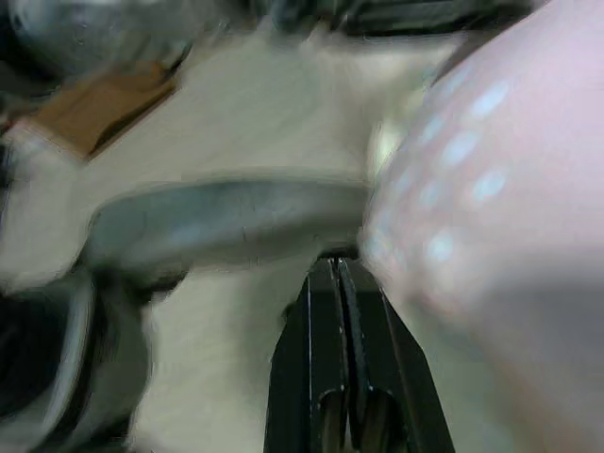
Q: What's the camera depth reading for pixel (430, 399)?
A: About 7.3 cm from the camera.
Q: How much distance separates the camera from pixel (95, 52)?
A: 21.6 cm, roughly.
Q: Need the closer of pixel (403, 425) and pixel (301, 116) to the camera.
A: Pixel (403, 425) is closer to the camera.
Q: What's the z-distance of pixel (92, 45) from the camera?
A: Maybe 21.2 cm.
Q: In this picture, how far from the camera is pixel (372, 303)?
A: Roughly 8.1 cm.
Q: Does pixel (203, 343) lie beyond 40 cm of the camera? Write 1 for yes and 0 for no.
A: 1
